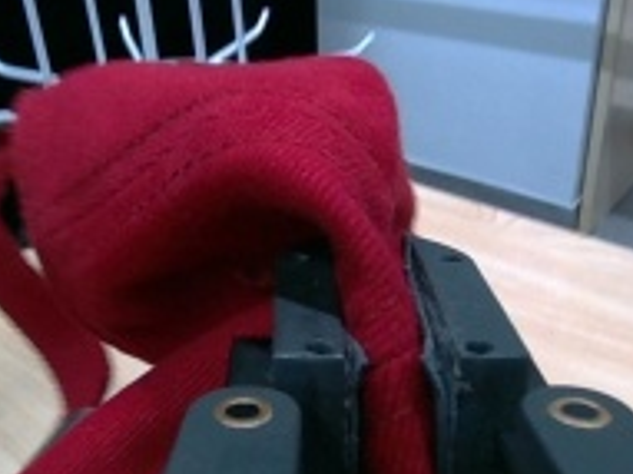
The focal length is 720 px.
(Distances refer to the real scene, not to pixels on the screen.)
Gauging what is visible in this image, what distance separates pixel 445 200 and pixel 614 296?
18.0cm

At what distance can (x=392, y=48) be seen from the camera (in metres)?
1.636

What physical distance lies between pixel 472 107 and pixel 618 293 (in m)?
1.130

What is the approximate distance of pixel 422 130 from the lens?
5.527ft

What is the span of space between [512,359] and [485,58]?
152.8cm

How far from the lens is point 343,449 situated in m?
0.080

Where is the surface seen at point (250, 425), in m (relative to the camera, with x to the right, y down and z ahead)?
(-0.006, 0.018, 0.067)

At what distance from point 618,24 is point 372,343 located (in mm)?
1474

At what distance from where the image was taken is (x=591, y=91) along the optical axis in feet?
4.725

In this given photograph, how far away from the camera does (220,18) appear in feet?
4.845

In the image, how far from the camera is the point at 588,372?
1.465 ft

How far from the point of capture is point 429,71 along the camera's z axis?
5.276 feet

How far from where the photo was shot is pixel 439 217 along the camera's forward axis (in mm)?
618

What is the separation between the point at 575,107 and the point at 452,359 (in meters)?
1.499

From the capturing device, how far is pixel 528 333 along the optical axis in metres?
0.482

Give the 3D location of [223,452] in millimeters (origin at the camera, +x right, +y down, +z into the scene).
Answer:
(-8, 19, 63)

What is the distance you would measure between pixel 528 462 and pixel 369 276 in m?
0.030

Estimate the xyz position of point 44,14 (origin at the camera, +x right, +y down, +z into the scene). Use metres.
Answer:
(-0.513, -0.418, 1.354)
